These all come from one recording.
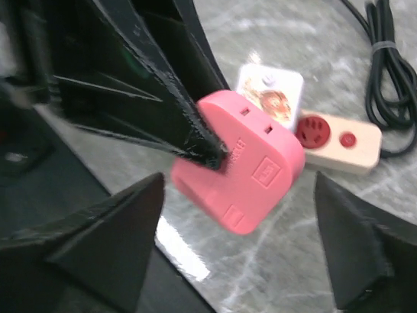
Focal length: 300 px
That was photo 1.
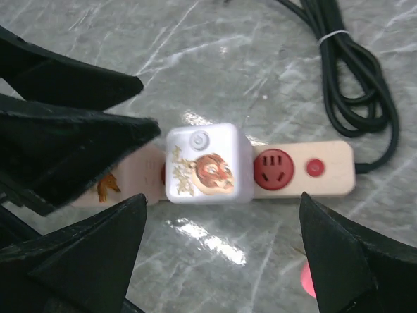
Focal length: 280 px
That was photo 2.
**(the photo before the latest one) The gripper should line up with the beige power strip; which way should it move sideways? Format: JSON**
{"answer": "right"}

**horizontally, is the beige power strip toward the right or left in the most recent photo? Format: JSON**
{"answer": "right"}

